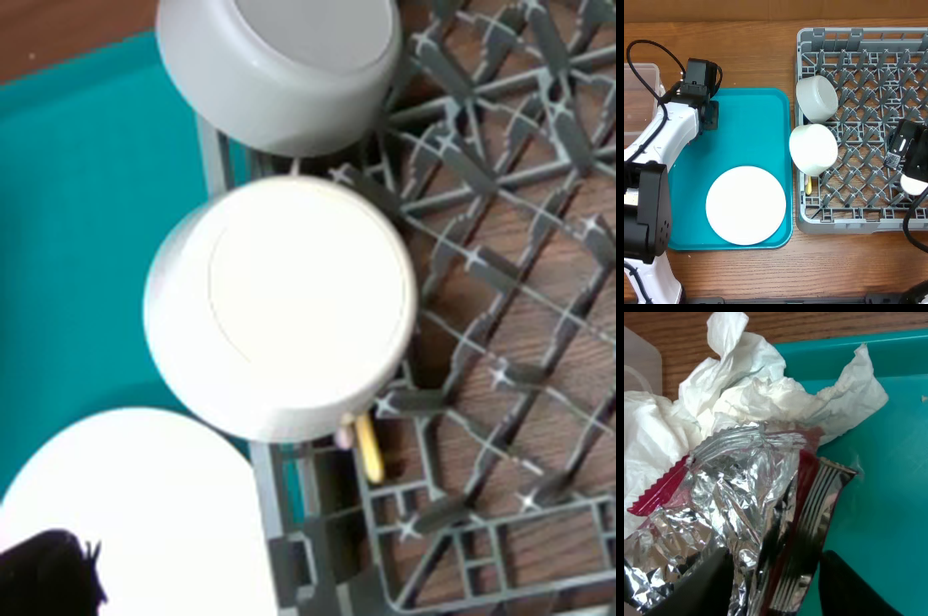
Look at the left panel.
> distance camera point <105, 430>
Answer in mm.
522 millimeters
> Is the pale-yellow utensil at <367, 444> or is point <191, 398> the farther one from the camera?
The pale-yellow utensil at <367, 444>
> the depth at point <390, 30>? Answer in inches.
16.3 inches
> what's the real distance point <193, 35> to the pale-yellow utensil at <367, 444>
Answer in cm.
20.9 centimeters
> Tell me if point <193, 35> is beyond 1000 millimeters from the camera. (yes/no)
No
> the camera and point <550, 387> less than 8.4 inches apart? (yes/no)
No
